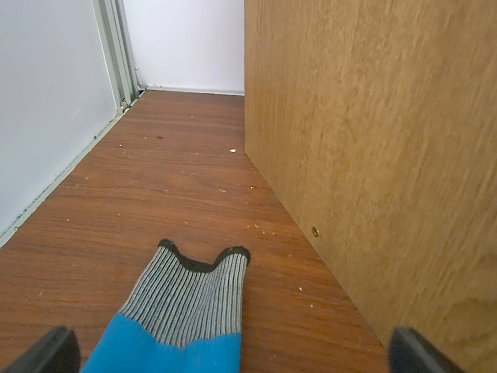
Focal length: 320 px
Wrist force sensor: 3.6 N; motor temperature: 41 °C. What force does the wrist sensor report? 3.6 N
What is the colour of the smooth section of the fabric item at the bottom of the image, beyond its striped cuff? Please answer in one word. Blue
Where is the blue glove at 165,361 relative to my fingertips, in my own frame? Left by 1.3 inches; down by 3.4 inches; forward by 1.6 inches
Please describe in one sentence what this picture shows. A fabric item with a ribbed cuff lies on a brown wood-grain surface, enclosed by pale panels and a large wooden panel on the right, with two dark gripper tips visible at the lower edges.
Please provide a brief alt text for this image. Ribbed-cuff fabric item on wood-grain surface
